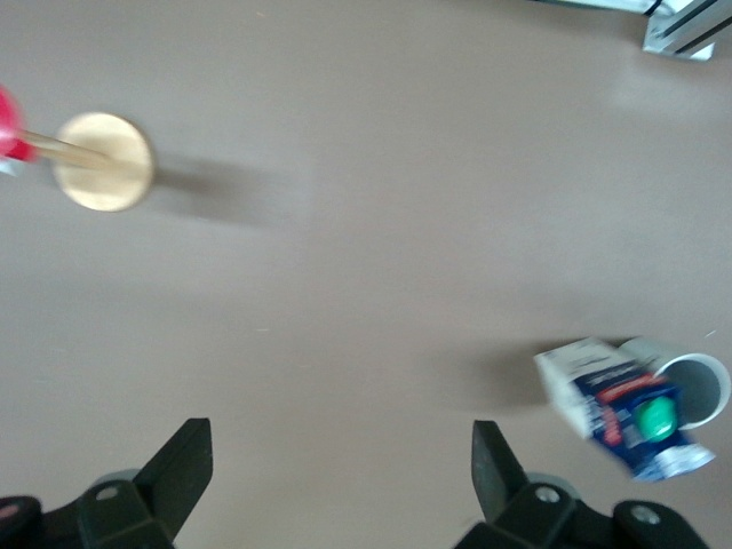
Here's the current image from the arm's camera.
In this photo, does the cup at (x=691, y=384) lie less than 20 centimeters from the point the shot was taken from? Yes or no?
no
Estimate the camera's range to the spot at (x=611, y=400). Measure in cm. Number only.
40.7
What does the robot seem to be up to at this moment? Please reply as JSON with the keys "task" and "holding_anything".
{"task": "unclear, the open gripper is above a surface with a few objects", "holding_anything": false}
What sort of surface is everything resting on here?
A plain, smooth greyish-beige surface
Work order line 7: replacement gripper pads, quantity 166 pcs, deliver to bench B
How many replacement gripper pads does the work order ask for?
The work order asks for 166 pcs of replacement gripper pads.
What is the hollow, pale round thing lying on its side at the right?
A white cup
